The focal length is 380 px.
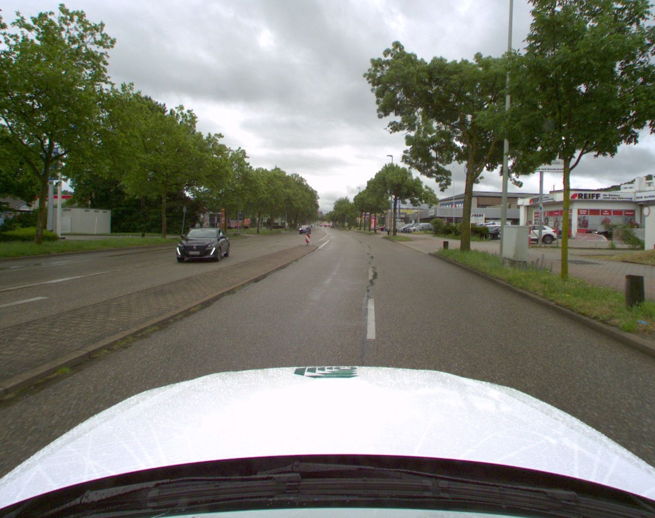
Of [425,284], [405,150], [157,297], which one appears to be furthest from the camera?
[405,150]

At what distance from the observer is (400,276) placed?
37.7ft

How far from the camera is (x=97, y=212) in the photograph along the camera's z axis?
131 feet

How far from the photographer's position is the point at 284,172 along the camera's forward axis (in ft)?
248

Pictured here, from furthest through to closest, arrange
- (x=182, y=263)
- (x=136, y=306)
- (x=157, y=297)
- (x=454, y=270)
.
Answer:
1. (x=182, y=263)
2. (x=454, y=270)
3. (x=157, y=297)
4. (x=136, y=306)

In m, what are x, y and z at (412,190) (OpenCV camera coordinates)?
(9.53, -7.69, 42.97)

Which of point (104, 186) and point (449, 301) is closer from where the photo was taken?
point (449, 301)

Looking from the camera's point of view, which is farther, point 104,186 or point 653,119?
point 104,186

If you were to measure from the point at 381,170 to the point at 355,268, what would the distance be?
2981 cm

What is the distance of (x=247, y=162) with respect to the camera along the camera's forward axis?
151 ft

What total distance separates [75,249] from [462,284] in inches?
776

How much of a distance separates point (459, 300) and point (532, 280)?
2496 millimetres

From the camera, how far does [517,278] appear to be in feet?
32.1

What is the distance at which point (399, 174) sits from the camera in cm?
4048

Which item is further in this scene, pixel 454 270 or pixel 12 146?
pixel 12 146

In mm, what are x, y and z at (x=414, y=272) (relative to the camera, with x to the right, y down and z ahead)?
(2781, 394, 12511)

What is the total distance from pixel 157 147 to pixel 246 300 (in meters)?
29.9

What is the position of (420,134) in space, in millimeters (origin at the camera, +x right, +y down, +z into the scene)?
(4611, -6133, 18739)

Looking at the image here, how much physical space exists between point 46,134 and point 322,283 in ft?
60.2

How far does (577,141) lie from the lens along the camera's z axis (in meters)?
7.97

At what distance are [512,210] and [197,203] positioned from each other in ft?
162

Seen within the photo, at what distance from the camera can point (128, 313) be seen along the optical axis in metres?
6.22

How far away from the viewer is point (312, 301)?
7.71 meters
